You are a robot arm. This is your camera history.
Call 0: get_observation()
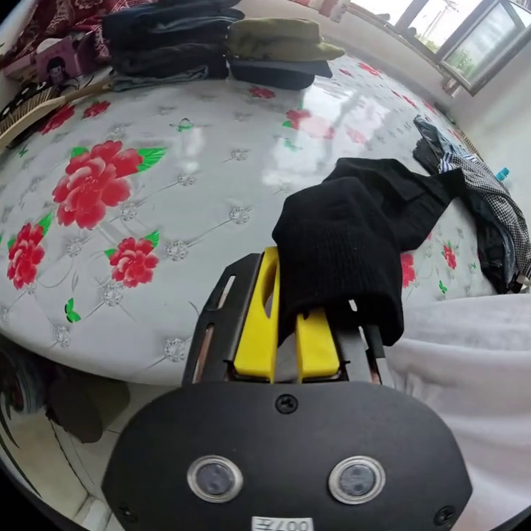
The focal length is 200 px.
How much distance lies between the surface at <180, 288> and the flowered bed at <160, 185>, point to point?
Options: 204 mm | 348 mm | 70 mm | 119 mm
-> 204 mm
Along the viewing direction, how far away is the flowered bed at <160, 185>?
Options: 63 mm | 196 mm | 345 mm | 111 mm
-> 345 mm
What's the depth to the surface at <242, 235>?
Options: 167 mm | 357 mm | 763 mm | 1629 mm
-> 357 mm
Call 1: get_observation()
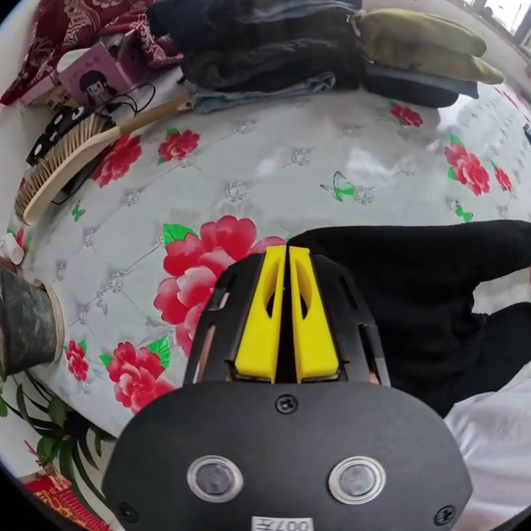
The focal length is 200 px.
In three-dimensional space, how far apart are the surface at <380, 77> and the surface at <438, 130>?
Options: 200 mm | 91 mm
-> 200 mm
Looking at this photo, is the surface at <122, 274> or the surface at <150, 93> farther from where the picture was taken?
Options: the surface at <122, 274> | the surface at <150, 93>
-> the surface at <150, 93>
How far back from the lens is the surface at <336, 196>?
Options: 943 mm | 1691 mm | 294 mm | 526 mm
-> 294 mm
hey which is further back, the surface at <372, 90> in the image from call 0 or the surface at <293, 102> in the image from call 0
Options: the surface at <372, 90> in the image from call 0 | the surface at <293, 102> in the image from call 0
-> the surface at <372, 90> in the image from call 0
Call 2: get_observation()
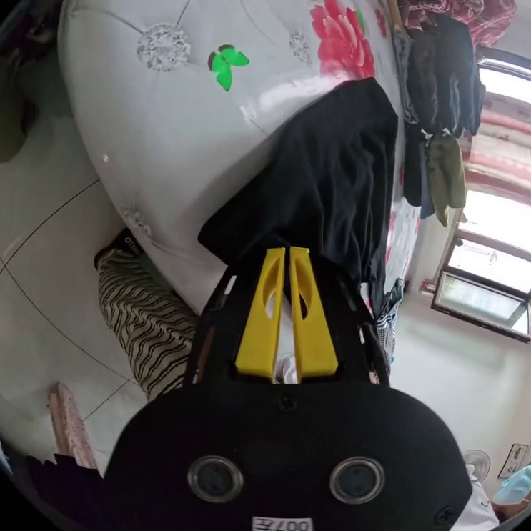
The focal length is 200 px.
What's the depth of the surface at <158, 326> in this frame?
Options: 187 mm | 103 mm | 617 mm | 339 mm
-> 339 mm
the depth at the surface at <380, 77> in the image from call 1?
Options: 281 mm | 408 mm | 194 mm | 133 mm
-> 281 mm
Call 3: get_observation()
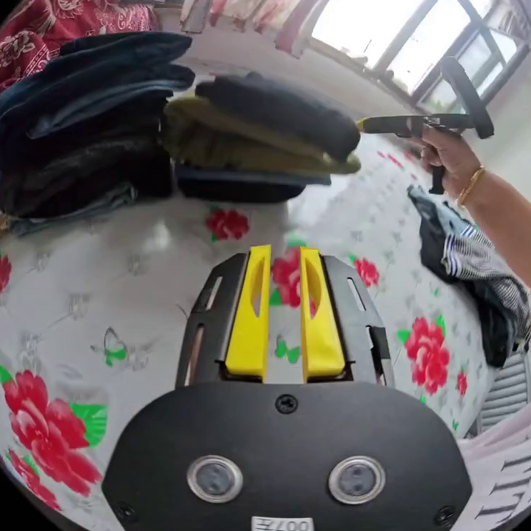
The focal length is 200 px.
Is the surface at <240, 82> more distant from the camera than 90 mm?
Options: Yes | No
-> Yes
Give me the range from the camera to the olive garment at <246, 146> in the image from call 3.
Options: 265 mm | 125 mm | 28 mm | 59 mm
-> 265 mm
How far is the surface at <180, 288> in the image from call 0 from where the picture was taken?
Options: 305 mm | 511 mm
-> 305 mm
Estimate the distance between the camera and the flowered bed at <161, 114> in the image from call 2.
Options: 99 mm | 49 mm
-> 99 mm
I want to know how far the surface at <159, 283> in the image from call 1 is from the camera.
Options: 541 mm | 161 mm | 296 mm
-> 296 mm
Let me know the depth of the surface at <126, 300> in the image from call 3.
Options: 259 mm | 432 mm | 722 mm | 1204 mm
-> 259 mm
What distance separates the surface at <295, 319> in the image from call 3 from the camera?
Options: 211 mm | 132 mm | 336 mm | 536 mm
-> 336 mm
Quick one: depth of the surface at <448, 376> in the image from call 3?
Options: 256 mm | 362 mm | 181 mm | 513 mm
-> 362 mm
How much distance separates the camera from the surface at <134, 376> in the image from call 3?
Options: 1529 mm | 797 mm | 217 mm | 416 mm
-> 217 mm
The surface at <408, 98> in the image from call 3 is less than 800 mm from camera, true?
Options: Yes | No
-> No
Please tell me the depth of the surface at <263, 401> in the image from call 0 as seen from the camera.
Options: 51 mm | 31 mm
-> 51 mm
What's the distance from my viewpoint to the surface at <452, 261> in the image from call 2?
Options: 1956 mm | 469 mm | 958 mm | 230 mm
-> 1956 mm
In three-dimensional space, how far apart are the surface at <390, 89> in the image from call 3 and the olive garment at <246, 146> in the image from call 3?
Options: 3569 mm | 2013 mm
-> 2013 mm
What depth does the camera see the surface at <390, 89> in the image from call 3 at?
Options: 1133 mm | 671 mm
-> 1133 mm
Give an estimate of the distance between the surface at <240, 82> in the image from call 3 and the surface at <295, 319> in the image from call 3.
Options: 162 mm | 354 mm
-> 354 mm
